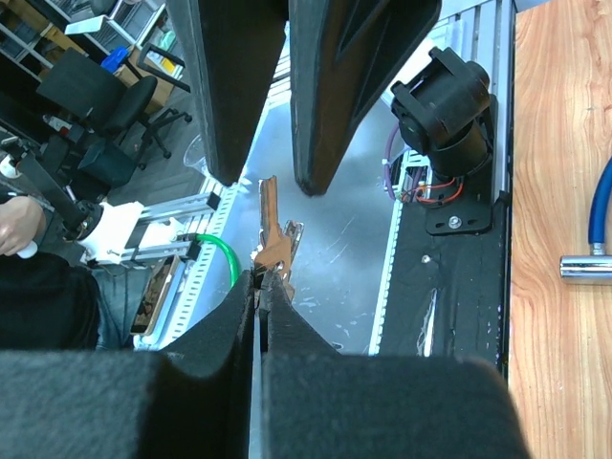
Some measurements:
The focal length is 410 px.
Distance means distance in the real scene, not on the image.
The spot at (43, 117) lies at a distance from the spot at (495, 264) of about 176.6 inches.
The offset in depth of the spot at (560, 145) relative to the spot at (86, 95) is -101.9 inches.
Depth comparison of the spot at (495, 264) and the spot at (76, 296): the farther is the spot at (76, 296).
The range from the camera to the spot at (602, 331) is 13.6 inches.
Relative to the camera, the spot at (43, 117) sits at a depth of 149.4 inches.
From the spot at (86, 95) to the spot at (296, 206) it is 121.5 inches.
